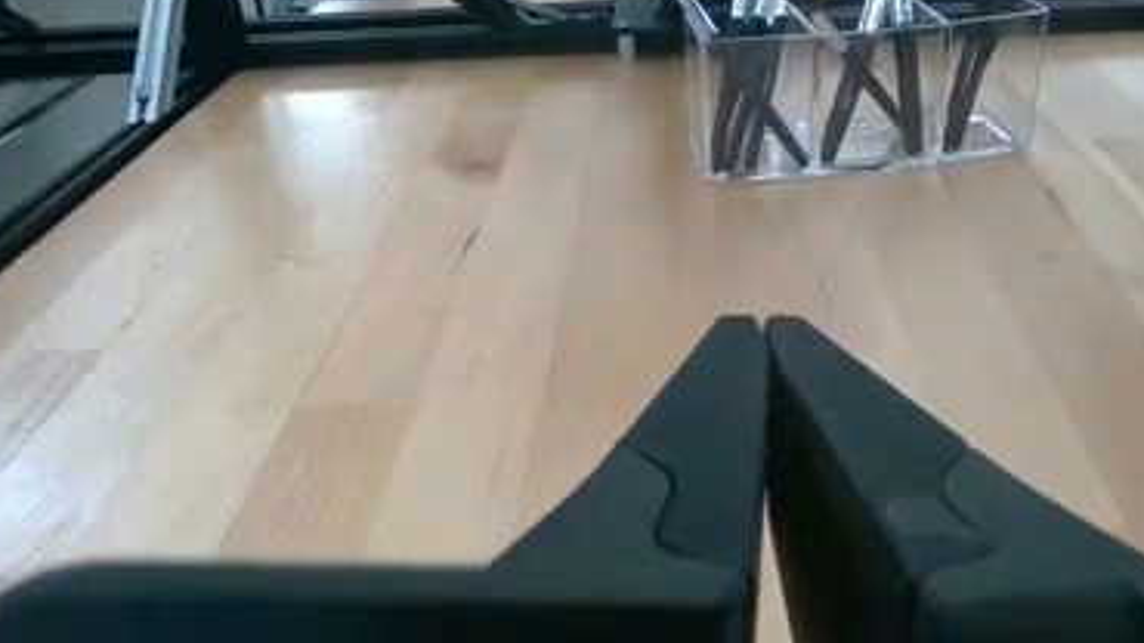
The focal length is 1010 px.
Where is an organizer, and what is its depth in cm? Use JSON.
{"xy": [793, 115], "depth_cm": 53.4}
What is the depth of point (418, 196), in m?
0.536
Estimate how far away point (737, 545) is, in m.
0.062
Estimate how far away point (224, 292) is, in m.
0.456
